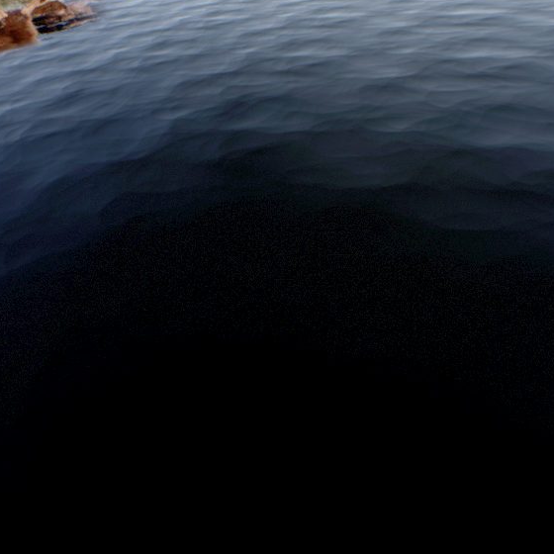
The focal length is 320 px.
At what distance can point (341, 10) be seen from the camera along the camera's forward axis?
5521 cm

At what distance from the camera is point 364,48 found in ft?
131

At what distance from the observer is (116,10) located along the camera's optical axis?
7043 centimetres

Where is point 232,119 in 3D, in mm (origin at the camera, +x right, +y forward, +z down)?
(-3947, 29078, -14238)

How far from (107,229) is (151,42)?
45.5 m

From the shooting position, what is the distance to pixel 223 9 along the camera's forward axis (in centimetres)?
6291

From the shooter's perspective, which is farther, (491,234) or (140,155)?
(140,155)

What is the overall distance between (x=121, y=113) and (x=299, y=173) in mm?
21444

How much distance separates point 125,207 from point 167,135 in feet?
33.5

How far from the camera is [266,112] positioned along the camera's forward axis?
29.6 metres

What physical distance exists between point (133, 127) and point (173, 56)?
21.1m

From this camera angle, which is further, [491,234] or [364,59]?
[364,59]

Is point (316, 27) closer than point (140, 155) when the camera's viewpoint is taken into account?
No

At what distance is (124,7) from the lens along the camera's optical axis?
2842 inches

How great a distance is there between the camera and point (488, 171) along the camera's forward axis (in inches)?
818

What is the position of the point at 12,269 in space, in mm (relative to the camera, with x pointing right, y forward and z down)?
(-14783, 17877, -413)

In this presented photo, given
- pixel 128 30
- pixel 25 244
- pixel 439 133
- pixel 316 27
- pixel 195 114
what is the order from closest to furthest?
1. pixel 25 244
2. pixel 439 133
3. pixel 195 114
4. pixel 316 27
5. pixel 128 30

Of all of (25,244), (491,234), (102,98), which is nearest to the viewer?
(491,234)

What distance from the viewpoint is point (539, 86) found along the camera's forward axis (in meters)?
29.0

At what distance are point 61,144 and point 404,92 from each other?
1234 inches

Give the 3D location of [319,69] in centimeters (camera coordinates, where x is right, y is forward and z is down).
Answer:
(474, 3616, -2321)

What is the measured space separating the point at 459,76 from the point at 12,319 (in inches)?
1630

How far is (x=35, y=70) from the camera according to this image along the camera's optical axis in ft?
145
